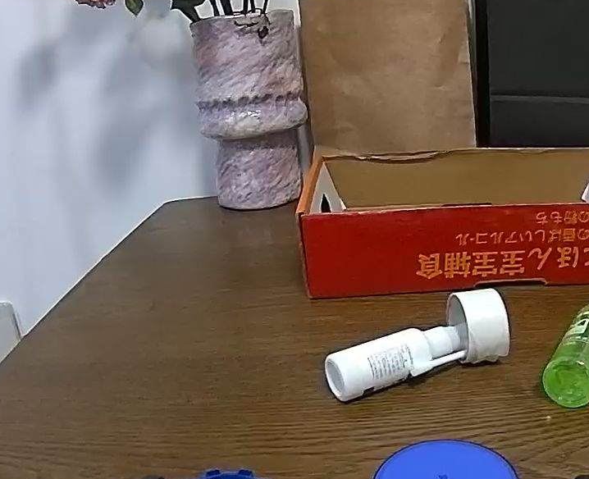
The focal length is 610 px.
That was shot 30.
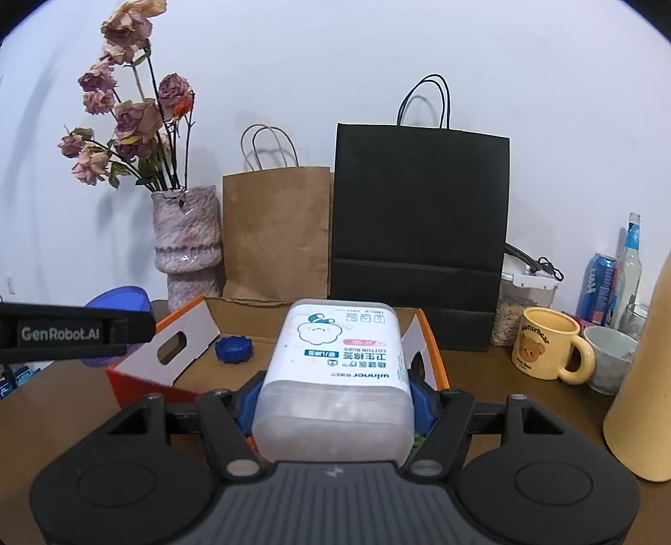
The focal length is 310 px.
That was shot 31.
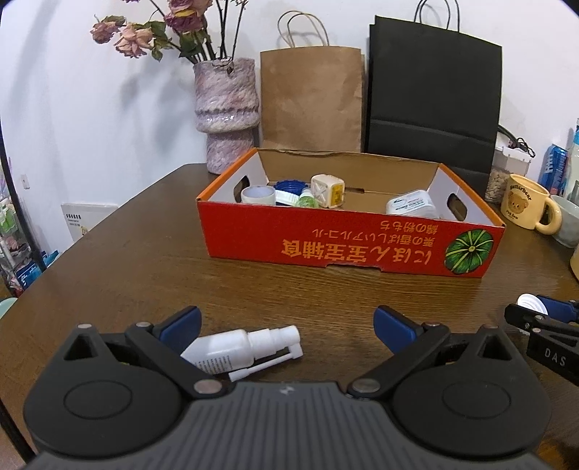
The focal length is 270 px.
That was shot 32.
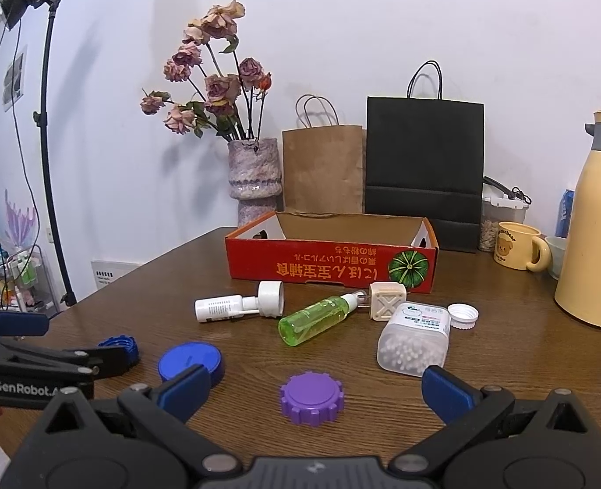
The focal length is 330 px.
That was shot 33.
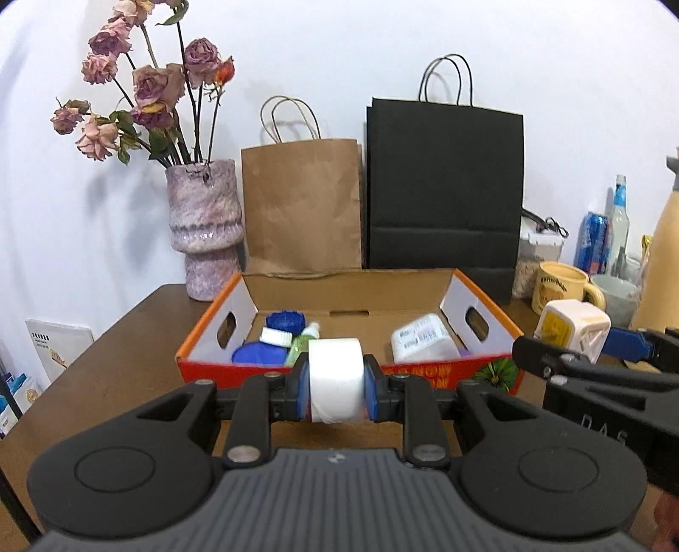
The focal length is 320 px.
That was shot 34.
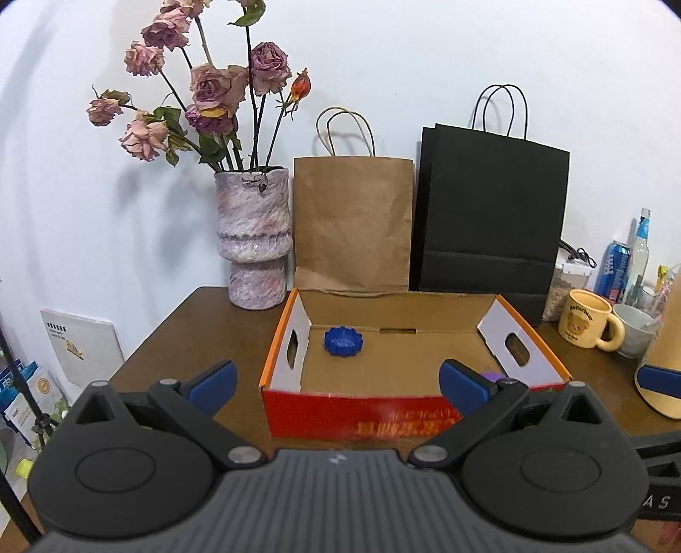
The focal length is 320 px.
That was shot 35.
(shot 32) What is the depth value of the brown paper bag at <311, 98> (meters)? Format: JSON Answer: {"answer_m": 0.467}
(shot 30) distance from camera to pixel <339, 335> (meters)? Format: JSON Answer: {"answer_m": 0.431}
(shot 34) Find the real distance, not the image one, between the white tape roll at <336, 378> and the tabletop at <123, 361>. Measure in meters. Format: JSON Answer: {"answer_m": 0.382}
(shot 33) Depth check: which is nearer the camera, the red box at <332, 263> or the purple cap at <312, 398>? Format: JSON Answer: {"answer": "purple cap"}
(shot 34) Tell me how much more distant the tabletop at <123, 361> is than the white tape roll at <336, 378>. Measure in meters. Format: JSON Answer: {"answer_m": 0.234}
